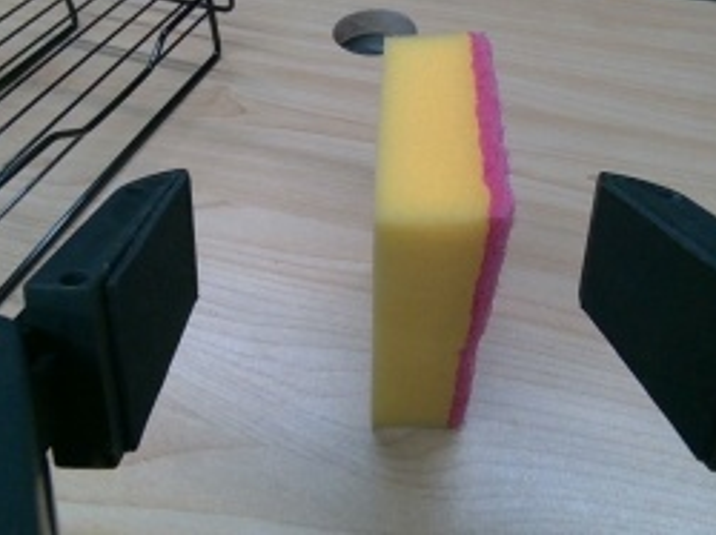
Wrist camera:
What's the sponge's width? [mm] Just the number.
Answer:
28
What is the real-world size of the sponge at its longest? [mm] Just the number.
Answer:
122
Checking: how far is the sponge from my camera right now? [mm] Just the number.
Answer:
133
